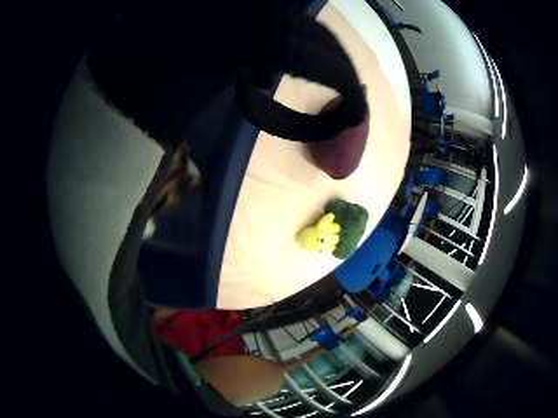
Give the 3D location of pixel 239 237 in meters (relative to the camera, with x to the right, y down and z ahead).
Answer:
(-0.076, 0.064, 0.219)

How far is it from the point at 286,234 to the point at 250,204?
10.6 centimetres

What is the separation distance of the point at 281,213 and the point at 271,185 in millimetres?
59

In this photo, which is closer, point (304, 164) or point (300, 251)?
point (304, 164)

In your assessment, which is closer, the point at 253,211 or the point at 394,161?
the point at 253,211

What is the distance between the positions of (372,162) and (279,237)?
0.293 meters

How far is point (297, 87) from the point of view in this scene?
0.141 meters

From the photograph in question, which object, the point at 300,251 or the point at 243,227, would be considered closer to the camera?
the point at 243,227

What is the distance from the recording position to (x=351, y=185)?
0.934ft

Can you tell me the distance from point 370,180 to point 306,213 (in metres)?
0.217

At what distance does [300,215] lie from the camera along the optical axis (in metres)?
0.256

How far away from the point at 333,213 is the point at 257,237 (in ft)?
0.533

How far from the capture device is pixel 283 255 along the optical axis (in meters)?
0.288

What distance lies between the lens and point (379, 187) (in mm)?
356

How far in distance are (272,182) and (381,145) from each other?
30.9 centimetres

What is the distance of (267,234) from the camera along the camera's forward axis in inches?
9.54

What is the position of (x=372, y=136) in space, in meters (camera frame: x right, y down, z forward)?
(0.207, -0.151, 0.249)

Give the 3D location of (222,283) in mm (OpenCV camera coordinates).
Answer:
(-138, 186, 250)

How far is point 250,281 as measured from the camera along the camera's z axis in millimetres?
284

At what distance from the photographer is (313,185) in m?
0.236

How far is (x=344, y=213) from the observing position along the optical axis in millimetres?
247
